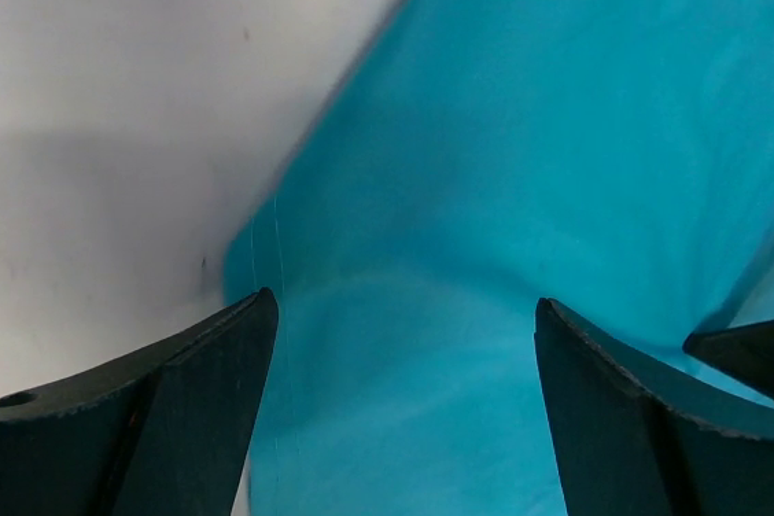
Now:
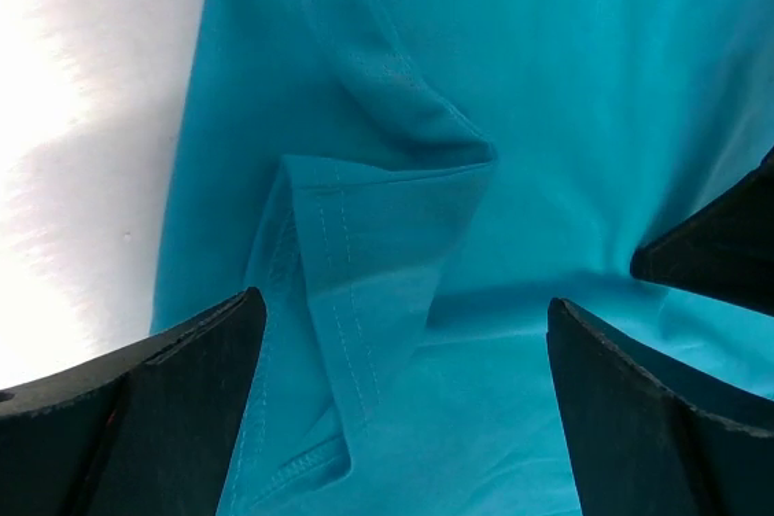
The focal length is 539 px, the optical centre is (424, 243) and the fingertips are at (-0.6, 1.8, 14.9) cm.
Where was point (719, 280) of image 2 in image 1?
[755, 375]
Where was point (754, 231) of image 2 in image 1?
out of view
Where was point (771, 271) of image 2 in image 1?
out of view
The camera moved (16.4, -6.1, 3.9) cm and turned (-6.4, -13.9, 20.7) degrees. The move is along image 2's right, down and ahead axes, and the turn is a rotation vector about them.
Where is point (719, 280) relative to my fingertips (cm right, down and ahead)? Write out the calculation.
In image 1: (755, 375)
Lens distortion: small
With the camera's turn undone = (755, 375) rotated by (6.4, 13.9, -20.7) degrees = (986, 158)
Parallax in x = 986 − 719 = 267 px
Pixels from centre = 986 − 424 = 562 px
Depth = (focal length × move right − pixels from centre × move ahead) ÷ parallax = (539 × 16.4 − 562 × 3.9) ÷ 267 = (8839.6 − 2191.8) ÷ 267 = 6647.8 ÷ 267 = 24.9 cm
Right of the camera ≈ 13.8 cm
Down from the camera ≈ 1.7 cm
From the fingertips = (right, down, depth) − fingertips = (13.8, 1.7, 24.9) − (-0.6, 1.8, 14.9) = (14.4, -0.1, 10.0) cm
If I closed now, would that point be between the fingertips? no
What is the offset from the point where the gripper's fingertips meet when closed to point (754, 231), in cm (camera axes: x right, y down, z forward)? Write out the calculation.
In image 1: out of view, so can't triangulate
Estimated depth ≈ 23.3 cm
Right of the camera = (x − centre x) × depth ÷ focal length = (754 − 424) × 23.3 ÷ 539 = 14.3 cm
Down from the camera = (y − centre y) × depth ÷ focal length = (231 − 243) × 23.3 ÷ 539 = -0.5 cm
From the fingertips = (right, down, depth) − fingertips = (14.3, -0.5, 23.3) − (-0.6, 1.8, 14.9) = (14.9, -2.3, 8.4) cm
If I closed now, would that point be between the fingertips? no
